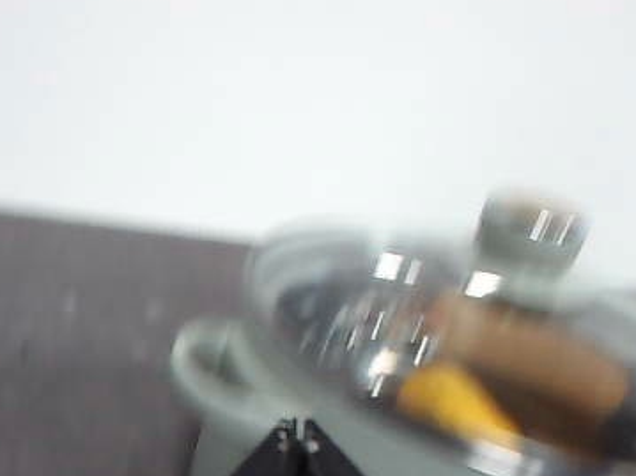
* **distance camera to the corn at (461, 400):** 39.2 centimetres.
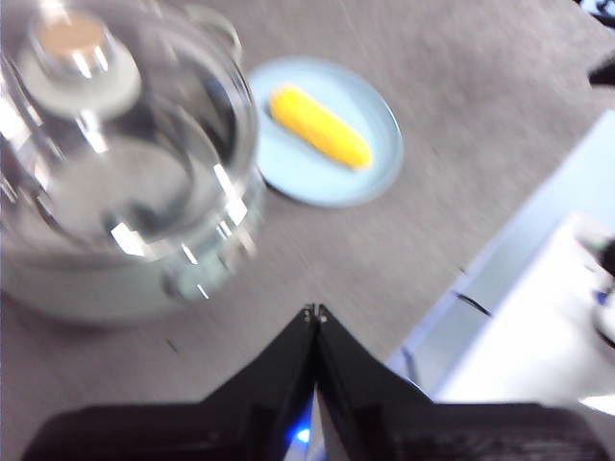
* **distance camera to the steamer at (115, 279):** 29.8 centimetres.
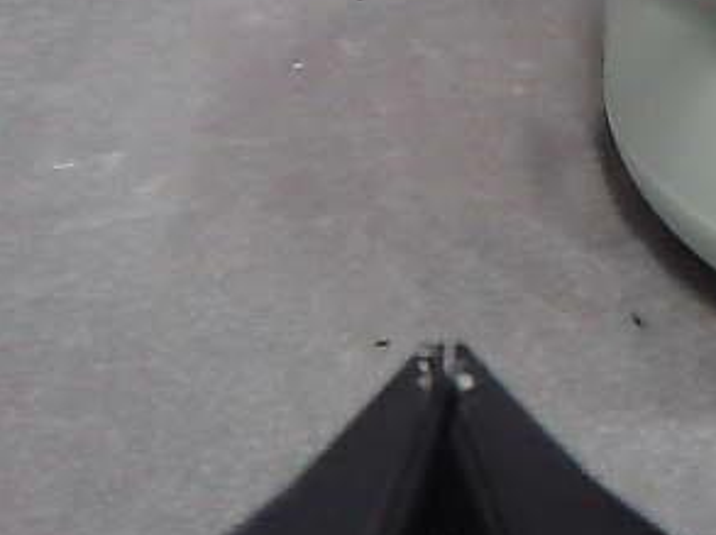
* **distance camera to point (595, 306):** 31.6 centimetres.
